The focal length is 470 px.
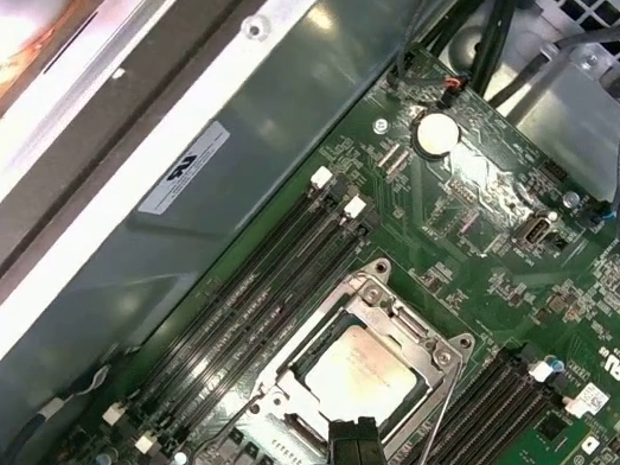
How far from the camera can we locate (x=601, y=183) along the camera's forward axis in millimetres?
241

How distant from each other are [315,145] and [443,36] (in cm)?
9.2

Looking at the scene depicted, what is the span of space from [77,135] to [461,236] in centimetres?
18.6

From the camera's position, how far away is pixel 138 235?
13.0 cm

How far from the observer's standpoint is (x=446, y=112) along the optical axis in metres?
0.233

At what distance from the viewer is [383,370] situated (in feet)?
0.723

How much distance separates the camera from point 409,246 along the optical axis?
231 mm

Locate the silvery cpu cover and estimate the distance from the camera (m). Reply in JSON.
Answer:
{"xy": [422, 326], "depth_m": 0.223}

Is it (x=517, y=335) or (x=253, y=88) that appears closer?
(x=253, y=88)

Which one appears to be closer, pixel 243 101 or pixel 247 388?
pixel 243 101

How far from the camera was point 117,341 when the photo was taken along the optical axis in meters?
0.200

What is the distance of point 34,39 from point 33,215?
22.5 centimetres

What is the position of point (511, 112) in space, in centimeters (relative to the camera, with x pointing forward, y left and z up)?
(24.6, -10.6, 6.3)

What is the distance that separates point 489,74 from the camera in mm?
242

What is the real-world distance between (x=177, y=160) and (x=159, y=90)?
0.012m

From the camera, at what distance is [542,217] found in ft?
0.709

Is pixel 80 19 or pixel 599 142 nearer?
pixel 599 142

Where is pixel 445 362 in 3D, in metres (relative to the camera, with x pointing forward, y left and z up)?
(0.221, -0.065, -0.063)
